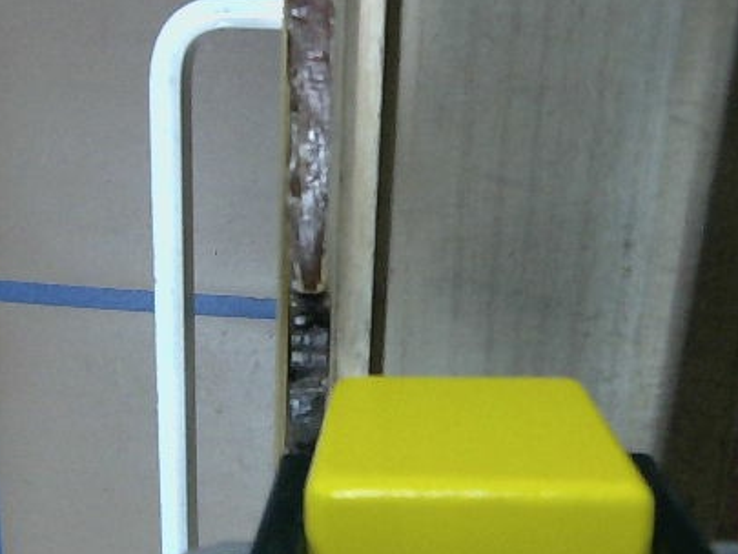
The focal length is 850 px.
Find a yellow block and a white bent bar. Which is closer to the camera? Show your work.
Yellow block: pixel (480, 509), depth ≈ 12.7 cm
White bent bar: pixel (217, 11), depth ≈ 18.6 cm
Depths: 12.7 < 18.6
Closer to the camera: yellow block
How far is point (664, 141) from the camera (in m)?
0.23
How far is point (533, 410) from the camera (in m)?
0.15
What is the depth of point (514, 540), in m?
0.13
